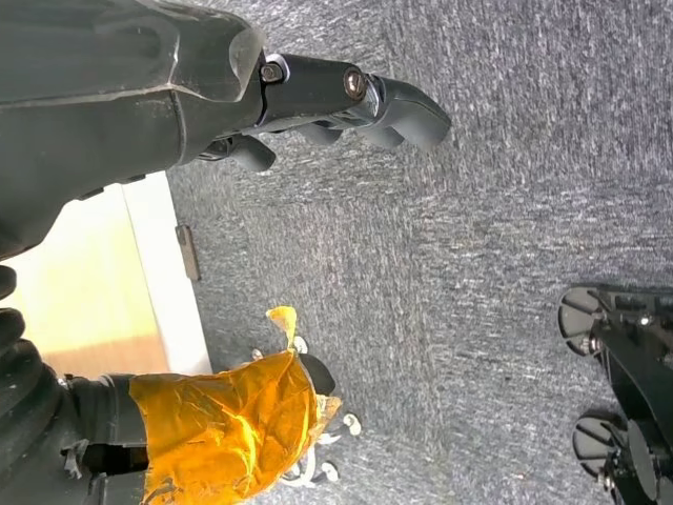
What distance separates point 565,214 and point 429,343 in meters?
0.250

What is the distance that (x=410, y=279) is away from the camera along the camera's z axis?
599mm

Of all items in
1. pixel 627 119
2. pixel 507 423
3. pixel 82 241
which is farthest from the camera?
pixel 82 241

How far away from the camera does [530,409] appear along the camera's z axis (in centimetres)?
54.0

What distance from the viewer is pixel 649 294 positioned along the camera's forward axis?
1.309 ft

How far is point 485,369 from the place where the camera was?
56.5 cm

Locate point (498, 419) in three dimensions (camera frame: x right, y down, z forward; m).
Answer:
(0.204, 0.209, 0.574)

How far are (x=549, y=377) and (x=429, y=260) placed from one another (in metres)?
0.187

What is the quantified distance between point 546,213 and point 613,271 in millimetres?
82

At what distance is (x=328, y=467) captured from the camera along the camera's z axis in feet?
2.828

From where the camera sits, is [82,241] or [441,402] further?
[82,241]

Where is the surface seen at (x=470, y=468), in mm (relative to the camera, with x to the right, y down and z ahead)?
(184, 297, 626)

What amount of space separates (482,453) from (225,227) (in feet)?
1.900

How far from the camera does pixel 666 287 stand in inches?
15.97

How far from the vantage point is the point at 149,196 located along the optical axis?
971mm

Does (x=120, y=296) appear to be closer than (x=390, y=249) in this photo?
No

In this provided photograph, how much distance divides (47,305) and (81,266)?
0.093m

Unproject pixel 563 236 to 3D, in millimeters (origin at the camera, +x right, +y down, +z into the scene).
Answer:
(224, -16, 453)

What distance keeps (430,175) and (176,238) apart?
0.673 m

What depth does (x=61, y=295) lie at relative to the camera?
0.859 meters

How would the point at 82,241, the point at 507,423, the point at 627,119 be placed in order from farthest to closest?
the point at 82,241 > the point at 507,423 > the point at 627,119

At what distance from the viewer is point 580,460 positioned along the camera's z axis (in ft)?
1.672

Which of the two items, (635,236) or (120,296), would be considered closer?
(635,236)
